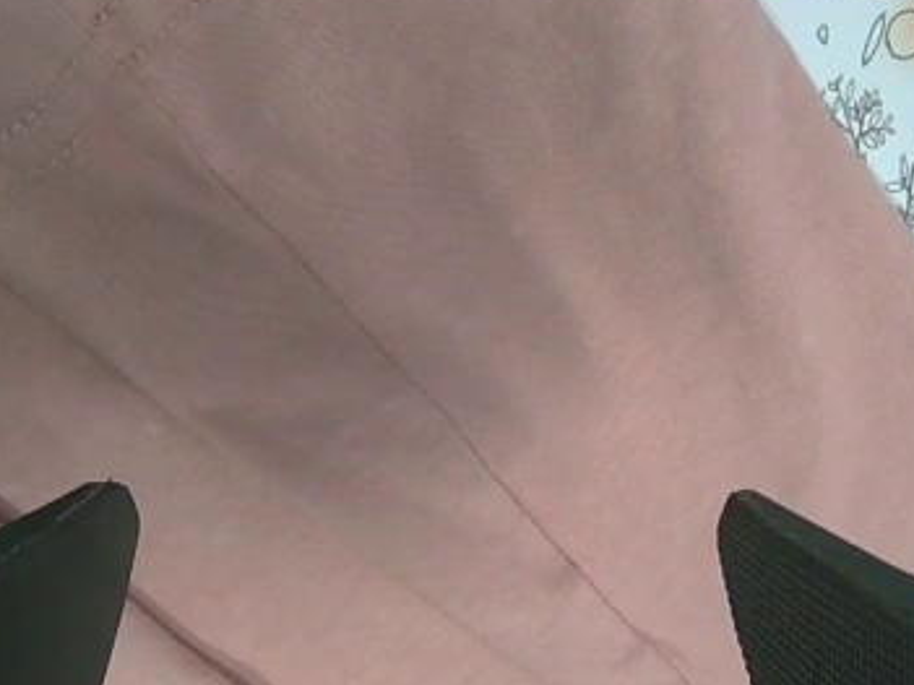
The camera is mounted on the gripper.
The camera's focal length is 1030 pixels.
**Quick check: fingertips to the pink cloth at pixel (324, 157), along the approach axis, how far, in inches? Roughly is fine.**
2

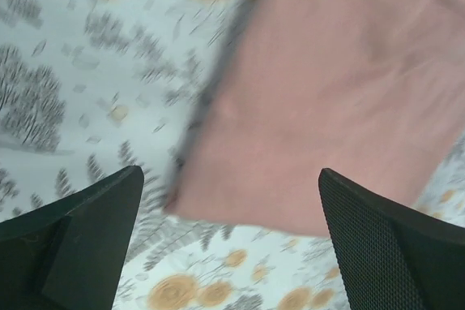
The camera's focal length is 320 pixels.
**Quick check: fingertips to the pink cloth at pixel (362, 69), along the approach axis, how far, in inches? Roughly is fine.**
4

